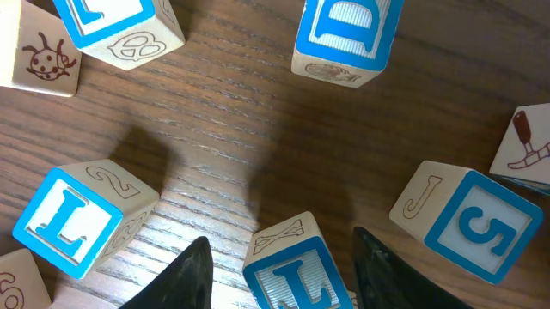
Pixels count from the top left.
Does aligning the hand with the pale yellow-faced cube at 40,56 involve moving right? no
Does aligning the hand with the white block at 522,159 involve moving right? yes
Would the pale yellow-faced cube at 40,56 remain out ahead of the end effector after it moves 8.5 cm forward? no
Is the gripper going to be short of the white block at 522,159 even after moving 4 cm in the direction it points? no
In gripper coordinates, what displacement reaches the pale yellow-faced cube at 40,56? left 8.5 cm, up 6.1 cm and forward 3.4 cm
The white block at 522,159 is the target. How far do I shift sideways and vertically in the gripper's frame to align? right 9.4 cm and up 2.6 cm
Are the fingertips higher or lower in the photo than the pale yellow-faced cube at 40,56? lower
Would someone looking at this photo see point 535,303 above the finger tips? no
